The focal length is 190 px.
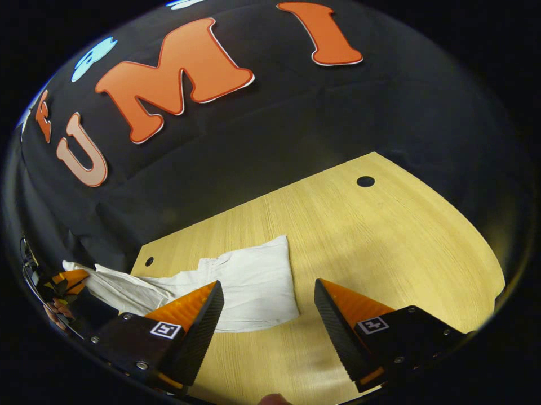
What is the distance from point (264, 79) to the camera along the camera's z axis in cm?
37.1

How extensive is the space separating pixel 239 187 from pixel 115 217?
0.583 metres

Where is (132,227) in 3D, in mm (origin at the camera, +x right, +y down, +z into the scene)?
(-609, 110, 649)

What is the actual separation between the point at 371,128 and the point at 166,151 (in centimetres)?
63.7

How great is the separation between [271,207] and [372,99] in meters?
0.514

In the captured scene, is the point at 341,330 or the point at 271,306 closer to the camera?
the point at 341,330

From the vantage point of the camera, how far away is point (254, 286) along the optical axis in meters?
0.341

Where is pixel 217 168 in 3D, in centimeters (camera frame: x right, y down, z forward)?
(-15.8, -12.1, 54.4)

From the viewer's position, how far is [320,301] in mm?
118

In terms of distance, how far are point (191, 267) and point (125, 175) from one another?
42.1 centimetres

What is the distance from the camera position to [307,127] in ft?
1.599

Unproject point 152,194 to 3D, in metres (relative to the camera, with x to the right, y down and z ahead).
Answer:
(-0.416, -0.044, 0.564)

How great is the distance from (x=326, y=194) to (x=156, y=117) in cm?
53.3

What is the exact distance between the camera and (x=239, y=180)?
1.919ft

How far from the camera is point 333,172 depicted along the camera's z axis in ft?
1.886

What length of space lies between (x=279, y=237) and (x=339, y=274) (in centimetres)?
17.6

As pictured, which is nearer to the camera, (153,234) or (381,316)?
(381,316)

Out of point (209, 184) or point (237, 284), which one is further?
point (209, 184)

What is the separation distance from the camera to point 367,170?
51.5cm

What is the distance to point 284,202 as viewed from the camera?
56.0 cm

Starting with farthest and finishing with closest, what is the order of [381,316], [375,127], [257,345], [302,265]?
[375,127]
[302,265]
[257,345]
[381,316]

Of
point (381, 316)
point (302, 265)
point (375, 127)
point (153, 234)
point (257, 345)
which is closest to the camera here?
point (381, 316)

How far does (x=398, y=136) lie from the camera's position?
511 mm
